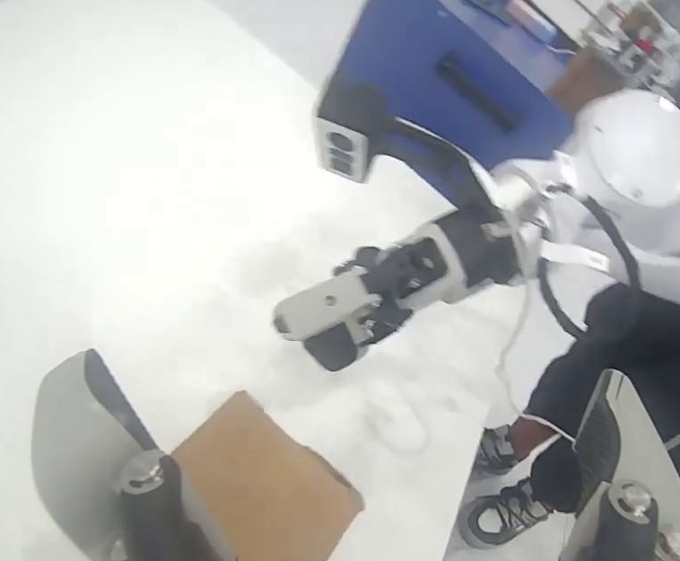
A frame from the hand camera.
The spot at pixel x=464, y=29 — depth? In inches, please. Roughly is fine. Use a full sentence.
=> The z-distance from the camera to the spot at pixel x=464, y=29 is 24 inches.
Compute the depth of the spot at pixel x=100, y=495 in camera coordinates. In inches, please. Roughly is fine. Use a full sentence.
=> The distance between the lens and the spot at pixel x=100, y=495 is 3 inches.
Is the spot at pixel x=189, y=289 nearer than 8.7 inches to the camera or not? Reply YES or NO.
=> NO.
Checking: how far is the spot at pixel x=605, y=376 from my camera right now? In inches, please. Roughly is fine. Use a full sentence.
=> In this image, the depth of the spot at pixel x=605, y=376 is roughly 4 inches.
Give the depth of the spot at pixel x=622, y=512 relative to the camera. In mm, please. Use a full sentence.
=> The estimated depth of the spot at pixel x=622, y=512 from the camera is 69 millimetres.
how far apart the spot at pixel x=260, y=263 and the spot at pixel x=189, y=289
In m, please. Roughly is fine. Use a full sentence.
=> The direct distance between the spot at pixel x=260, y=263 and the spot at pixel x=189, y=289 works out to 0.07 metres.
